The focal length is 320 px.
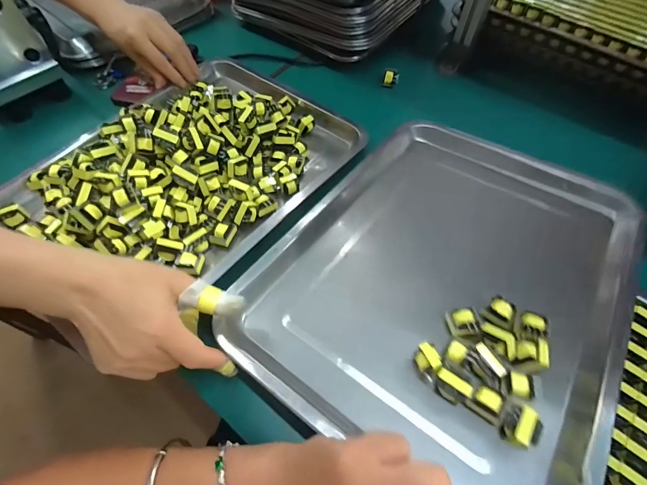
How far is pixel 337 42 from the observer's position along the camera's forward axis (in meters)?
0.501

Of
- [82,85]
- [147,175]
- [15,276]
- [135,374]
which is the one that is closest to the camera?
[15,276]

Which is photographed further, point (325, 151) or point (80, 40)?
point (80, 40)

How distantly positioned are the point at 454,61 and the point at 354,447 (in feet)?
1.883

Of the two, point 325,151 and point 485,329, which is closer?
point 485,329

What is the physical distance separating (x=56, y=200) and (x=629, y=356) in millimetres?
575

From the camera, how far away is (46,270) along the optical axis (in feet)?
0.695

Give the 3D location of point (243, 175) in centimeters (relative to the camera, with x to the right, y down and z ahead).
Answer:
(-9.1, -7.6, 36.8)

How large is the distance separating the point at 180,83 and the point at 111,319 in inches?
15.36

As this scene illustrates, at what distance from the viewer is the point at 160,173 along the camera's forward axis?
338 mm

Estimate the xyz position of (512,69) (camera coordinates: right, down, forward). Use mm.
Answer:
(338, -310, 579)

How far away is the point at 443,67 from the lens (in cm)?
54.1

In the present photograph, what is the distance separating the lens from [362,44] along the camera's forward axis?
1.644 feet

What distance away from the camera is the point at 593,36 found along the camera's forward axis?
18.68 inches

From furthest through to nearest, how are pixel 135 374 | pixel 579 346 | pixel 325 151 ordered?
1. pixel 325 151
2. pixel 579 346
3. pixel 135 374

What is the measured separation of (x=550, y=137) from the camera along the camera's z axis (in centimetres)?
51.6

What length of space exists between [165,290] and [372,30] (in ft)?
1.553

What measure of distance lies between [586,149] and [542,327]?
37.6 cm

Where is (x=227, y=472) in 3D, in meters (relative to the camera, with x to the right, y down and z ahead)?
(-0.064, 0.155, 0.217)

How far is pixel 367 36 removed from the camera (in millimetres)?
492

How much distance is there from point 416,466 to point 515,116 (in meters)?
0.578

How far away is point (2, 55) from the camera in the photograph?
1.349ft

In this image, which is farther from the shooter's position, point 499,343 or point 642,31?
point 642,31
